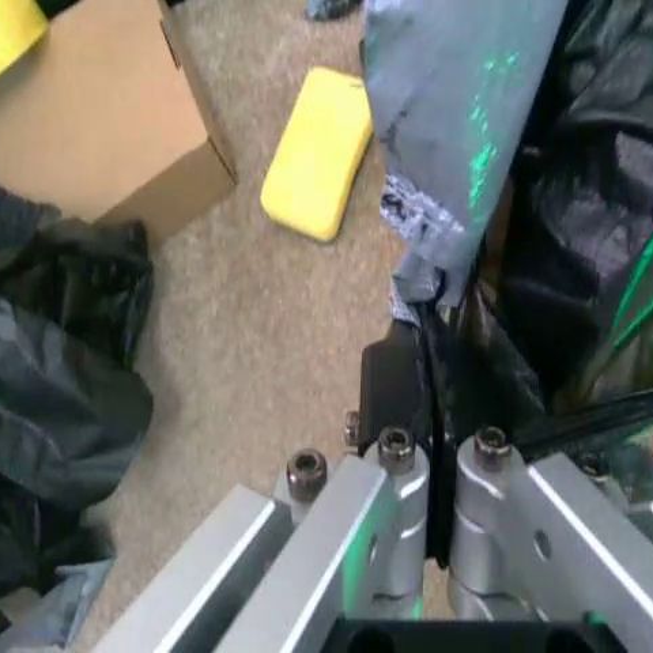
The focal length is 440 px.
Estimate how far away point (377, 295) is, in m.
0.363
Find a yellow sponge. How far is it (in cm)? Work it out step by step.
Location: (320, 150)
Edges: (280, 139), (358, 165)
Size in the image = √((358 − 280)² + (165 − 139)²) = 82 px
Real size ≈ 7.1 cm
Distance = focal length × real size / size in the image = 440 × 7.1 / 82 = 38.1 cm
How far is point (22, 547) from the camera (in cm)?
29.6
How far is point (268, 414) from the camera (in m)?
0.350
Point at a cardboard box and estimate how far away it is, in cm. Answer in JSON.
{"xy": [97, 128], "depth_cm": 37.1}
